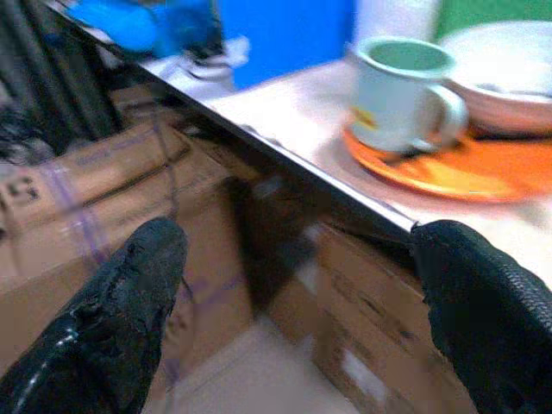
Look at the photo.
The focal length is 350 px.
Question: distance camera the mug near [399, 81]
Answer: 0.275 metres

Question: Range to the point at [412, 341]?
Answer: 0.491 metres

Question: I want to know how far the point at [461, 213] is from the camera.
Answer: 0.283 metres

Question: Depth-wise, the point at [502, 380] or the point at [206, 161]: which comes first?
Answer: The point at [502, 380]

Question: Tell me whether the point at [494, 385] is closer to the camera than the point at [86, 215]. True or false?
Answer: True

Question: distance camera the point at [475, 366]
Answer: 0.073 metres

